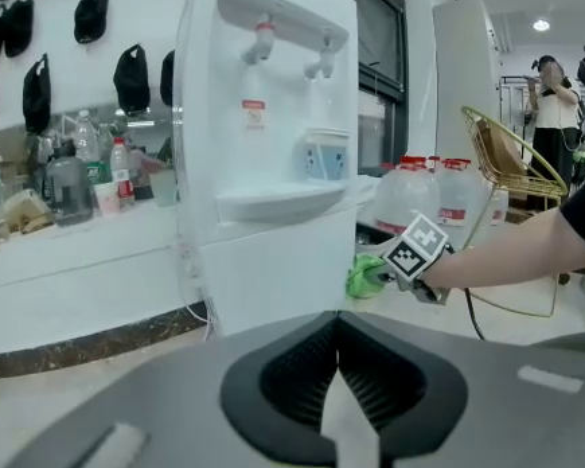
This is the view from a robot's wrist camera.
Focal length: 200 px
**the depth at the dispenser located at column 266, row 137? Answer in a sentence.**
The distance from the camera to the dispenser located at column 266, row 137 is 287 millimetres.

**the depth at the cloth located at column 370, row 275? Answer in a sentence.**
The distance from the camera to the cloth located at column 370, row 275 is 424 millimetres.

**the depth at pixel column 413, row 90? Answer in a sentence.**
The distance from the camera to pixel column 413, row 90 is 1179 millimetres.

